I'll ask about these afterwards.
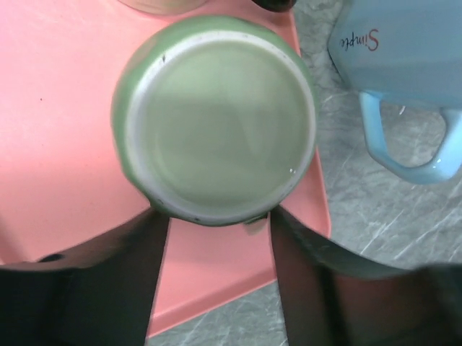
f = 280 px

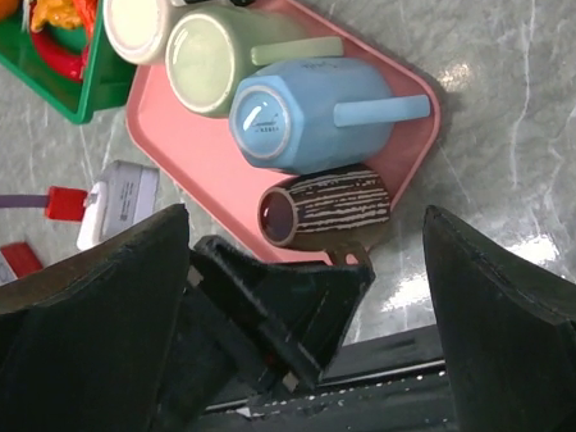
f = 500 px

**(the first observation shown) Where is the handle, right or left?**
Right

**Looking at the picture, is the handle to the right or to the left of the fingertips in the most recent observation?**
Right

